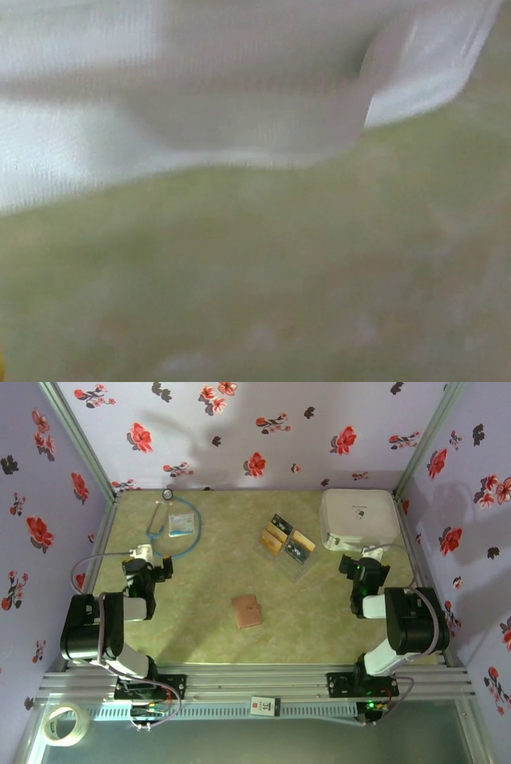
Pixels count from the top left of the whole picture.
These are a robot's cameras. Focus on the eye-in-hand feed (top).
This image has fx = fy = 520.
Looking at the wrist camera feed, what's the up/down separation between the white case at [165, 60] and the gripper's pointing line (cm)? up by 3.4 centimetres
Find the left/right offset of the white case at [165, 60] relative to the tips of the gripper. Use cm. left by 2.3 centimetres
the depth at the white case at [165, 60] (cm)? 13.7 centimetres
